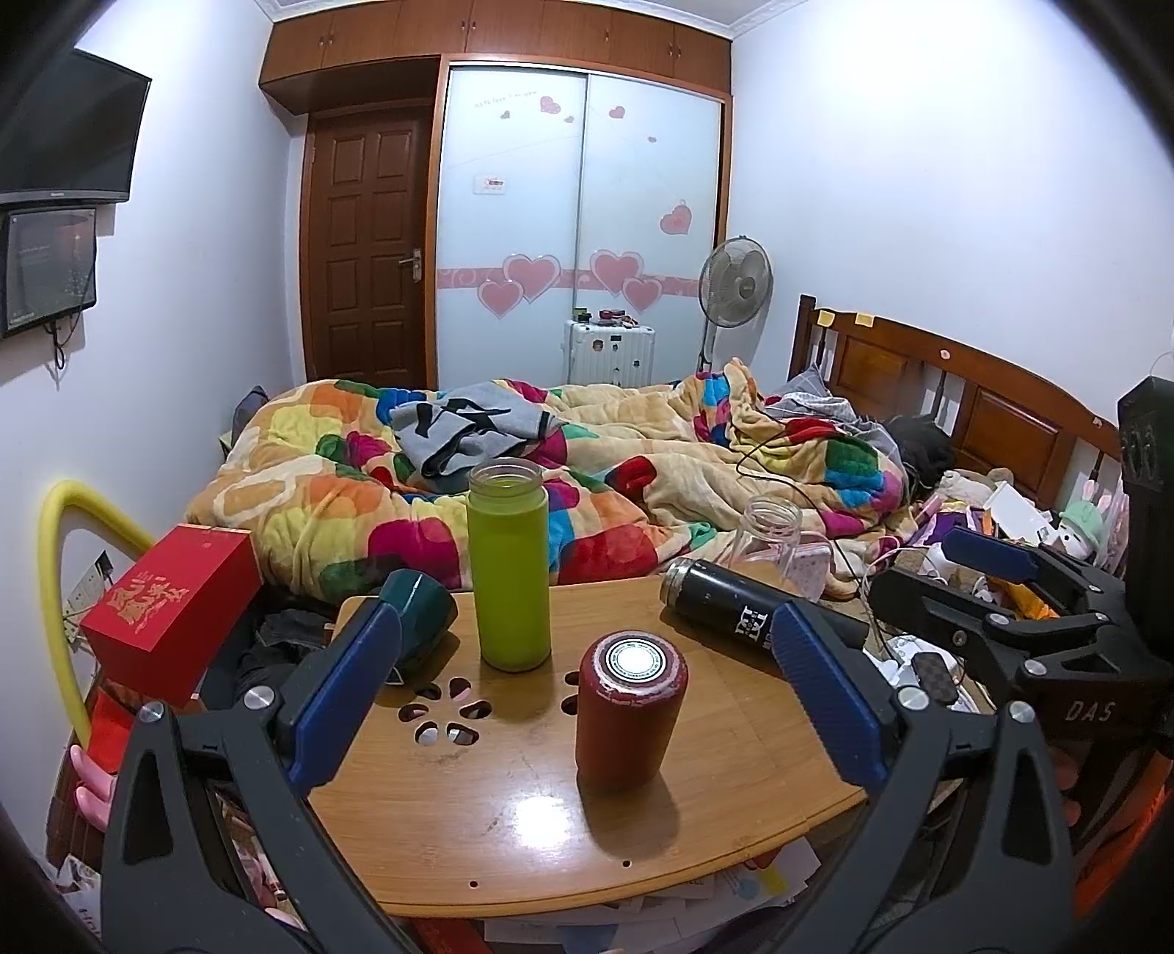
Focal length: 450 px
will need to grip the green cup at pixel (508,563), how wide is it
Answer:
0.060 meters
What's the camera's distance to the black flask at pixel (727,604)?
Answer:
0.400 meters
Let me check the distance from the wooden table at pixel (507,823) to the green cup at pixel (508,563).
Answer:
0.195 meters
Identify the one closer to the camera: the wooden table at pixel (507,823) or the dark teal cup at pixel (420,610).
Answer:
the wooden table
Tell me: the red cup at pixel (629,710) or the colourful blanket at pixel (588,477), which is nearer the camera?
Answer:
the red cup
